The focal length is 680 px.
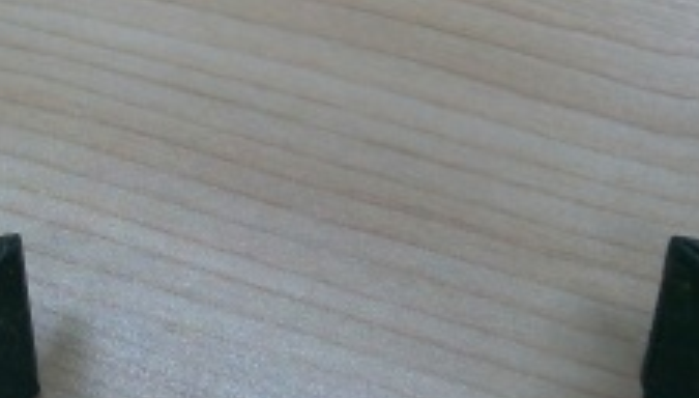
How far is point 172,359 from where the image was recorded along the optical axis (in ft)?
0.313

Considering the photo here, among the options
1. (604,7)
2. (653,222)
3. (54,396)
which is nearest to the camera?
(54,396)

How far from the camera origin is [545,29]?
5.22 inches

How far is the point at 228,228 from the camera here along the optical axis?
0.349 ft

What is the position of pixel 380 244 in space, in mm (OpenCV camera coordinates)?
(5, 7, 107)

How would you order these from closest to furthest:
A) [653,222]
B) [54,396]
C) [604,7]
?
[54,396]
[653,222]
[604,7]

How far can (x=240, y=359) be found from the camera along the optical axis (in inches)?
3.79

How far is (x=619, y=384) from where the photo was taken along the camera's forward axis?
0.100 meters

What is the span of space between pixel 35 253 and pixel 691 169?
108 mm

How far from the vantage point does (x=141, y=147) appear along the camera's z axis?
0.112 m

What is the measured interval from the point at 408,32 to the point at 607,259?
5.4cm

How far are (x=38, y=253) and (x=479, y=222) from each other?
70 mm

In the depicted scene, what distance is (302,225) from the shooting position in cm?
10.8

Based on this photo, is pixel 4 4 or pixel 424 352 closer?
pixel 424 352

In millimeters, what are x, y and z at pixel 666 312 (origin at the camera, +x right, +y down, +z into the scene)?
(38, 14, 86)

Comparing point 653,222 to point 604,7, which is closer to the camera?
point 653,222

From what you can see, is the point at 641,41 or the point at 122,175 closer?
the point at 122,175

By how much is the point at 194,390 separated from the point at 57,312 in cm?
2.4

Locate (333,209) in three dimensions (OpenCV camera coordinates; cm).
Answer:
(-0.3, 0.2, 11.0)

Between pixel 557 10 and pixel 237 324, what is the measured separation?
0.283ft

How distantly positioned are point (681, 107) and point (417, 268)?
2.29 inches

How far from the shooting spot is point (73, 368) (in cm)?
9.3

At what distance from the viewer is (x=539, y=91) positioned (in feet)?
0.410
